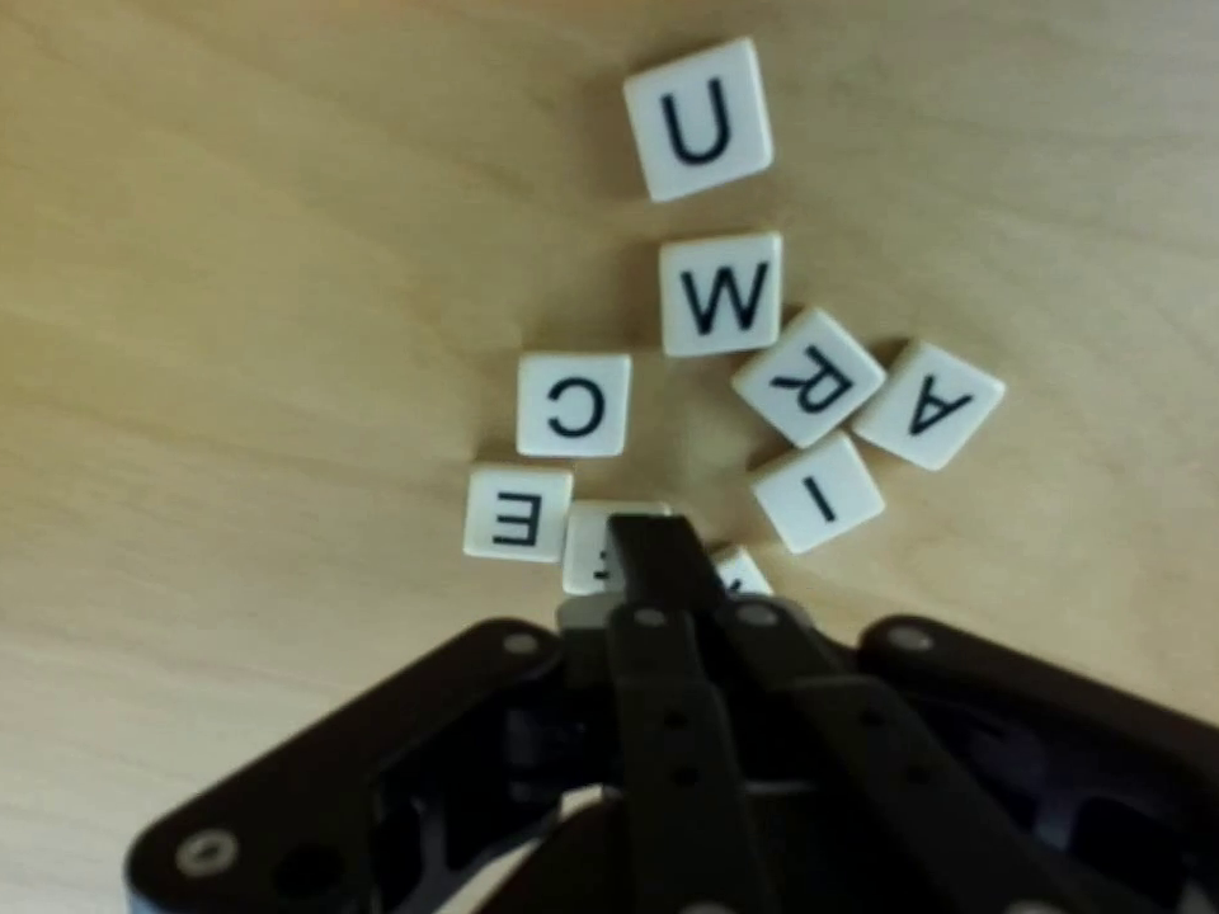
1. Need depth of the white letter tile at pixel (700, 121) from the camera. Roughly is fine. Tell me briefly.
About 14 cm from the camera.
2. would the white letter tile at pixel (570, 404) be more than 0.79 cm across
Yes
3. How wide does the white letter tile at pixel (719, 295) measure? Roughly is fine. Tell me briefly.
Maybe 2 cm.
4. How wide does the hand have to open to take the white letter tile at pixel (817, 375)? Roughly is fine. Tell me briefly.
2 cm wide.
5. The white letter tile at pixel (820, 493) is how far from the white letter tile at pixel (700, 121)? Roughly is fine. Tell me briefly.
Best guess: 7 cm.
